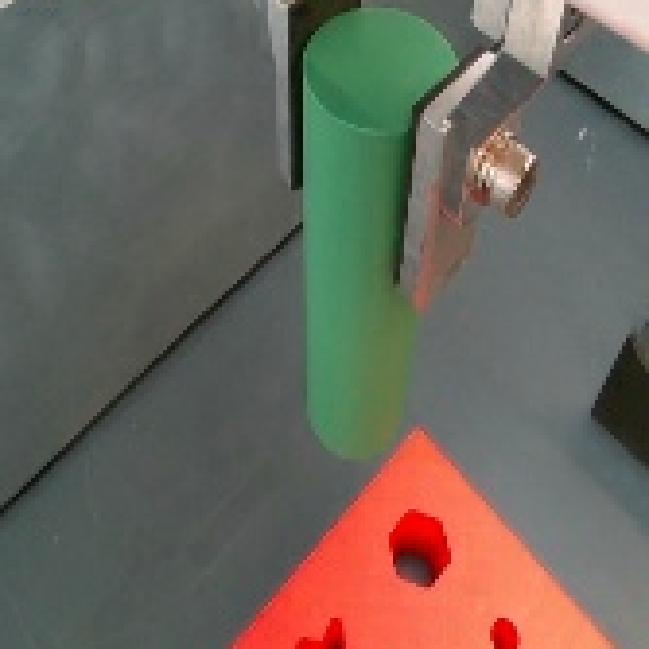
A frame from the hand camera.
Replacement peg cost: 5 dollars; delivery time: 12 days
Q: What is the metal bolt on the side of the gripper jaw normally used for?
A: Fastening parts together
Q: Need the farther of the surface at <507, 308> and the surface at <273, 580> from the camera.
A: the surface at <507, 308>
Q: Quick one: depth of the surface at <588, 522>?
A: 39.7 centimetres
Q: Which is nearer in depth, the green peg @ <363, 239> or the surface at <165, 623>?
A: the green peg @ <363, 239>
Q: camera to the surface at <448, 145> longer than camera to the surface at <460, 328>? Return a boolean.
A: false
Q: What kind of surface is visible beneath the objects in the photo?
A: The surface is flat and dark grey.
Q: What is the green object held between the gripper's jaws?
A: It is a smooth cylindrical peg.
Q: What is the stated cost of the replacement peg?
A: The stated cost of the replacement peg is 5 dollars.
